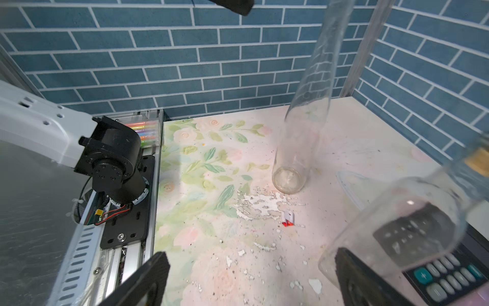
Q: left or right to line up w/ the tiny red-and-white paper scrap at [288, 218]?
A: right
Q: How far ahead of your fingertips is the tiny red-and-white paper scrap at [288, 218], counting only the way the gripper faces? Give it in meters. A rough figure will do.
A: 0.19
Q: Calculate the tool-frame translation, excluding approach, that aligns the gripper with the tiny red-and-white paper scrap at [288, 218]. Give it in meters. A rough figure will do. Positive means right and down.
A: 0.08, 0.16
